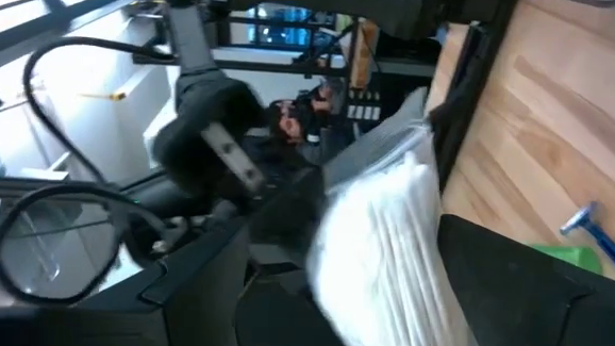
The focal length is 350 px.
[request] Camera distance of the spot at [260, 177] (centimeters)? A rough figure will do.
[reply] 19 centimeters or so.
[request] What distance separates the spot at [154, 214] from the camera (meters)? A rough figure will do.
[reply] Its depth is about 0.26 meters.
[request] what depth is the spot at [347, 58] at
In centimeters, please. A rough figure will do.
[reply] Somewhere near 168 centimeters.
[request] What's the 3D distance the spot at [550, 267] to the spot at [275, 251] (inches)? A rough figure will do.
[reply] It comes to 6 inches.
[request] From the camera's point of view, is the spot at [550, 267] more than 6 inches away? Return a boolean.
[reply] false
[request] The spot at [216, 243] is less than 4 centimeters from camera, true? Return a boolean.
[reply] false
